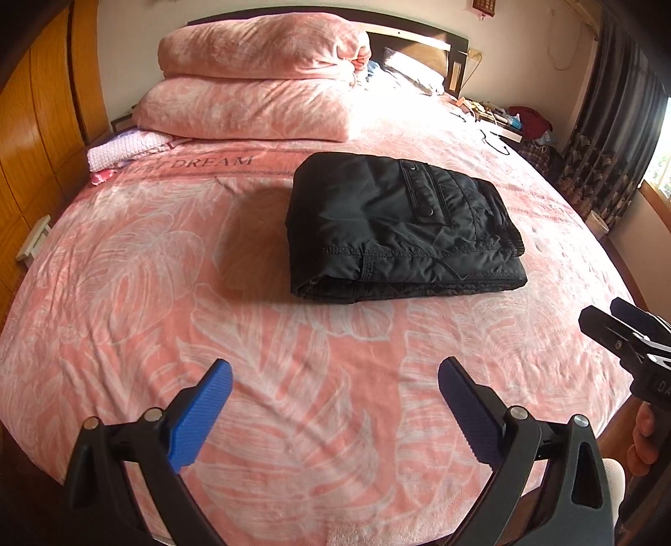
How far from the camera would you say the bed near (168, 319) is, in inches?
~9.9 inches

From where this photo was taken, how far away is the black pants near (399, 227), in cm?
~27.9 centimeters

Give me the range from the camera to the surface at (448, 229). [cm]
~29.2 centimeters

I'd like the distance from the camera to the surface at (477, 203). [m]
~0.312 meters

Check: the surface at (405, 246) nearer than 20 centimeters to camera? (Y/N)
N

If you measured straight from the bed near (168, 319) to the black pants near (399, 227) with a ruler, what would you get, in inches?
~11.3 inches

